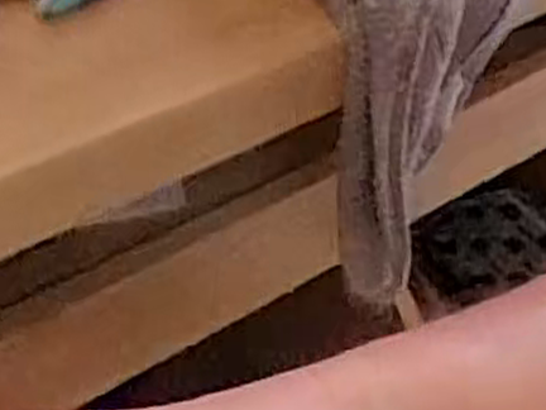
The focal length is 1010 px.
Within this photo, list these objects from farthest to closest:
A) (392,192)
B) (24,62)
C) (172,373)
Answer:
(172,373) > (392,192) > (24,62)

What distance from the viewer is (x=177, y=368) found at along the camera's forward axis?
48.8 cm

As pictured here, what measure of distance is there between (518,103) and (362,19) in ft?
0.648

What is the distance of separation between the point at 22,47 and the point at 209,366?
0.198m

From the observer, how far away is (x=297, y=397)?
246mm

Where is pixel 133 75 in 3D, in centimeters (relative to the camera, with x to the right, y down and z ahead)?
(-4.7, -4.3, 34.1)

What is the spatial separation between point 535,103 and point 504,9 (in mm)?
162

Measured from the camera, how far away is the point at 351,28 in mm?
361

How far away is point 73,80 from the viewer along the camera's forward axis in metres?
0.342

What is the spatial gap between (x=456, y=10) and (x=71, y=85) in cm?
14.2

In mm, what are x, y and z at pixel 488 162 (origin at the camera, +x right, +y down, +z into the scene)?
(119, -23, 549)

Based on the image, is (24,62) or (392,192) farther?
(392,192)

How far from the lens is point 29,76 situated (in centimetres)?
34.4

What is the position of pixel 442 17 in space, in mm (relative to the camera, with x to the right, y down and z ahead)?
(63, -69, 366)

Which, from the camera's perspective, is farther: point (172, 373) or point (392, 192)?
point (172, 373)

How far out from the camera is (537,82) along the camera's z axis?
20.82 inches

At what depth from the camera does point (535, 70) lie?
521 millimetres

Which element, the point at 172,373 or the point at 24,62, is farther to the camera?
the point at 172,373

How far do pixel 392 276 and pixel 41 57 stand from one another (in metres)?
0.166

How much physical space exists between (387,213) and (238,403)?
0.170 m

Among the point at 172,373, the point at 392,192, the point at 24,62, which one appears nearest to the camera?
the point at 24,62

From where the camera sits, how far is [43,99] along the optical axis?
33.8 cm

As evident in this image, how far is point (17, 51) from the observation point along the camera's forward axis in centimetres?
35.4
